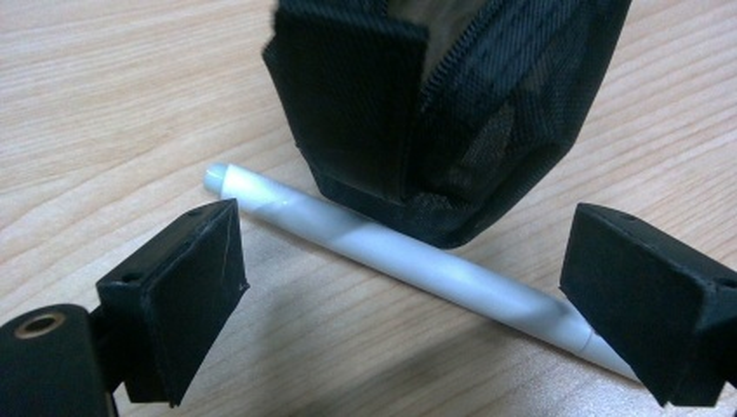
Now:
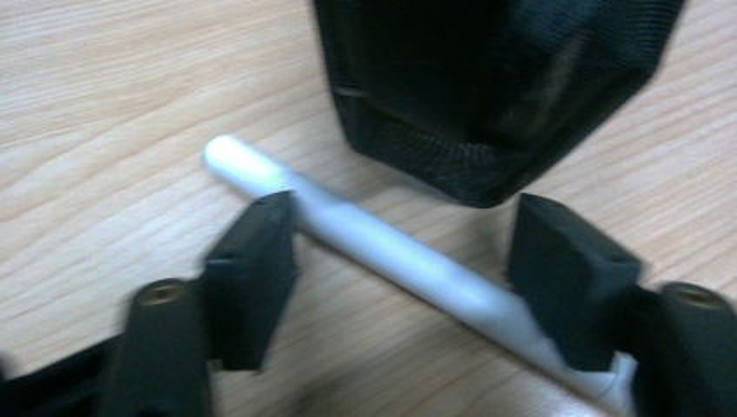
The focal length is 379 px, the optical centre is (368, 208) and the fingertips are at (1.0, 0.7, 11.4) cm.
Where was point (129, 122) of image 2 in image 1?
[114, 169]
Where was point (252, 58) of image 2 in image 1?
[232, 105]
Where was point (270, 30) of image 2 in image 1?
[249, 78]
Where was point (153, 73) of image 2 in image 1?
[139, 121]
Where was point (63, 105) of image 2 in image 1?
[52, 153]
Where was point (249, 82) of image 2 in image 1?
[228, 129]
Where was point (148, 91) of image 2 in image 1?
[133, 138]
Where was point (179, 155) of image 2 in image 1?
[162, 200]
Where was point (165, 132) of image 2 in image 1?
[149, 178]
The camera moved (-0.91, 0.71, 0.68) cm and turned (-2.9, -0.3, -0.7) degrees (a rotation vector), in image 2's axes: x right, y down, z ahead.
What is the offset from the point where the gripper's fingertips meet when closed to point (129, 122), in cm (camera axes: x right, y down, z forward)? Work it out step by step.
In image 1: (114, 169)
Lens distortion: small
With the camera's turn undone = (114, 169) rotated by (2.9, 0.3, 0.7) degrees = (116, 147)
Disparity in y = 147 − 122 = 25 px
Pixels from centre = 147 − 208 = -61 px
Depth = (focal length × move down − pixels from centre × move ahead) / disparity = (379 × 0.71 − (-61) × 0.68) / 25 = (269.09 − (-41.48)) / 25 = 310.57 / 25 = 12.4 cm
Right of the camera = (x − centre x) × depth / focal length = (129 − 368) × 12.4 / 379 = -7.8 cm
Down from the camera = (y − centre y) × depth / focal length = (122 − 208) × 12.4 / 379 = -2.8 cm
Offset = (right, down, depth) − fingertips = (-7.8, -2.8, 12.4) − (1.0, 0.7, 11.4) = (-8.8, -3.5, 1.0) cm
Would closing now pinch that exact spot? no
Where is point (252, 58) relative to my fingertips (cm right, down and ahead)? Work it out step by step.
In image 1: (232, 105)
Lens distortion: small
With the camera's turn undone = (232, 105) rotated by (2.9, 0.3, 0.7) degrees = (234, 83)
Disparity in y = 83 − 58 = 25 px
Pixels from centre = 83 − 208 = -125 px
Depth = (focal length × move down − pixels from centre × move ahead) / disparity = (379 × 0.71 − (-125) × 0.68) / 25 = (269.09 − (-85)) / 25 = 354.09 / 25 = 14.2 cm
Right of the camera = (x − centre x) × depth / focal length = (252 − 368) × 14.2 / 379 = -4.3 cm
Down from the camera = (y − centre y) × depth / focal length = (58 − 208) × 14.2 / 379 = -5.6 cm
Offset = (right, down, depth) − fingertips = (-4.3, -5.6, 14.2) − (1.0, 0.7, 11.4) = (-5.3, -6.3, 2.8) cm
Would closing now pinch that exact spot? no
